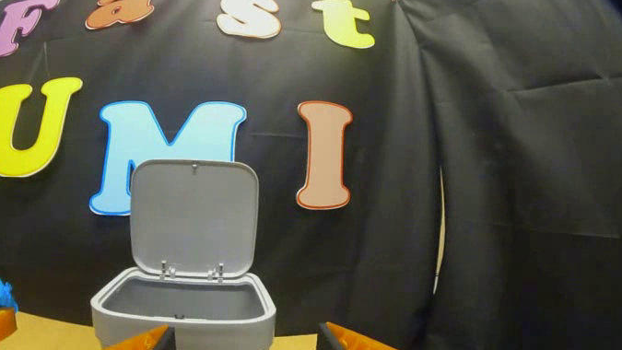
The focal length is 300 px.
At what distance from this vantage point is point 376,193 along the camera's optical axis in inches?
30.85

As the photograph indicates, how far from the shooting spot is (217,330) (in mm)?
217

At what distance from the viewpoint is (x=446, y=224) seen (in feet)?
2.326

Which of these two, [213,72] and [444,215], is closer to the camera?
[213,72]

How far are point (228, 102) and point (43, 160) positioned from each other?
47.5cm

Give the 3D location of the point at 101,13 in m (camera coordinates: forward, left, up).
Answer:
(0.578, 0.568, 0.586)

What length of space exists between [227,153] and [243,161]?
1.75 inches

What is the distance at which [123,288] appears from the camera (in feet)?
0.995

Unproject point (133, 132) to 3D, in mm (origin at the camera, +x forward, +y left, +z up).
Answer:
(553, 384, 119)

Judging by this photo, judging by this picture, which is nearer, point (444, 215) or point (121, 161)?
point (121, 161)

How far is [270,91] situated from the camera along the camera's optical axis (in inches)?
27.34

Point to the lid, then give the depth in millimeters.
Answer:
[193, 217], 396 millimeters

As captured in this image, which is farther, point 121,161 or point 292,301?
point 292,301

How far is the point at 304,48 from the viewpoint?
76.2 cm

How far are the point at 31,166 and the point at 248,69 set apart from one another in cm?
60.6

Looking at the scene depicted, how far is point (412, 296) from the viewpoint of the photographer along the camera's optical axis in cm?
72.4

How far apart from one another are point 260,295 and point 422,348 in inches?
25.24

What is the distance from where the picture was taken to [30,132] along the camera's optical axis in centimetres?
46.1
